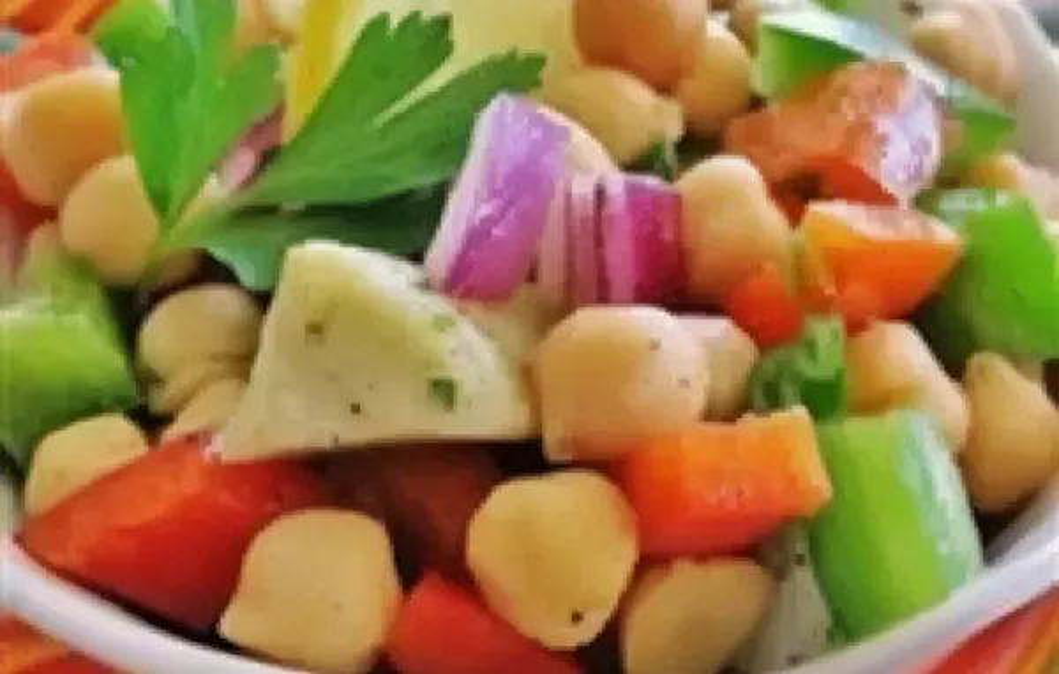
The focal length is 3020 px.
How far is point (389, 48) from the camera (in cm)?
21.7
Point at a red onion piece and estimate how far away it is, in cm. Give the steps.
Pixel: (498, 203)
Opposite edges: (465, 297), (533, 104)
Span in pixels = √((533 − 465)² + (297 − 104)²) = 205 px
Real span ≈ 1.4 cm
Distance = focal length × real span ÷ span in pixels = 3020 × 1.4 ÷ 205 = 20.6 cm
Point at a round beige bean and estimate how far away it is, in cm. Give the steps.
Pixel: (555, 554)
Opposite edges: (553, 473), (556, 648)
Span in pixels = √((556 − 553)² + (648 − 473)²) = 175 px
Real span ≈ 1.1 cm
Distance = focal length × real span ÷ span in pixels = 3020 × 1.1 ÷ 175 = 19.0 cm
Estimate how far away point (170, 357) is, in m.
0.213
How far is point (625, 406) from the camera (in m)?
0.199
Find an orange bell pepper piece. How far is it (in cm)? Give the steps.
Pixel: (168, 528)
Opposite edges: (34, 556), (323, 489)
Span in pixels = √((323 − 34)² + (556 − 489)²) = 297 px
Real span ≈ 2.0 cm
Distance = focal length × real span ÷ span in pixels = 3020 × 2.0 ÷ 297 = 20.3 cm
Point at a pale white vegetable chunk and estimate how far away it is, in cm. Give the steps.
Pixel: (371, 364)
Opposite edges: (258, 353), (526, 378)
Span in pixels = √((526 − 258)² + (378 − 353)²) = 269 px
Real span ≈ 1.8 cm
Distance = focal length × real span ÷ span in pixels = 3020 × 1.8 ÷ 269 = 20.2 cm
